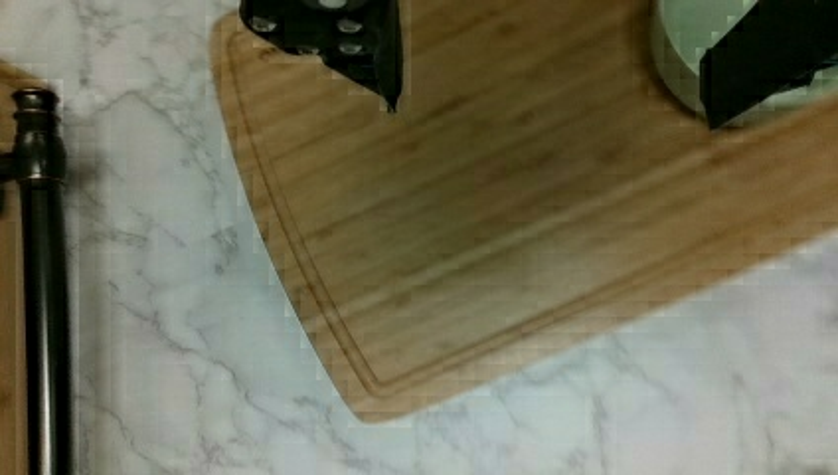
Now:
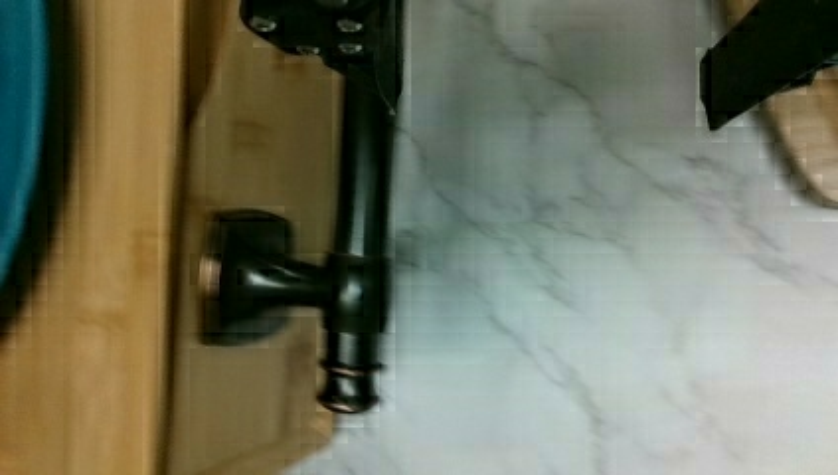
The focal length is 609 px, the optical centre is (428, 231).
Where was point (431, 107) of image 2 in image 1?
[124, 390]
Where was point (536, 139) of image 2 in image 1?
[201, 402]
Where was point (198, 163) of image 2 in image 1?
out of view
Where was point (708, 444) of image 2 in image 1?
out of view
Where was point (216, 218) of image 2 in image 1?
out of view
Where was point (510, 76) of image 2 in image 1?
[177, 360]
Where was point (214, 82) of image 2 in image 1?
out of view
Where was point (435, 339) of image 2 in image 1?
out of view
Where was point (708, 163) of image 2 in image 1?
[307, 402]
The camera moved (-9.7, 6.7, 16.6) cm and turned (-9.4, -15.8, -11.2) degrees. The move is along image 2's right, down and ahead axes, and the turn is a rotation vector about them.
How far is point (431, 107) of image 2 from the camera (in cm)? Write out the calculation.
In image 1: (124, 390)
Lens distortion: small
Without the rotation = (124, 390) rotated by (9.4, 15.8, 11.2) degrees = (304, 238)
Shift in y = 238 − 107 = 131 px
Pixels from centre = 238 − 231 = 7 px
Depth = (focal length × move down − pixels from centre × move ahead) / shift = (609 × 6.7 − 7 × 16.6) / 131 = (4080.3 − 116.2) / 131 = 3964.1 / 131 = 30.3 cm
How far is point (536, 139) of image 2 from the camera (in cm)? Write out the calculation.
In image 1: (201, 402)
Lens distortion: small
Without the rotation = (201, 402) rotated by (9.4, 15.8, 11.2) degrees = (365, 264)
Shift in x = 365 − 536 = -171 px
Pixels from centre = 365 − 428 = -63 px
Depth = (focal length × move right − pixels from centre × move ahead) / shift = (609 × (-9.7) − (-63) × 16.6) / (-171) = (-5907.3 − (-1045.8)) / (-171) = -4861.5 / (-171) = 28.4 cm
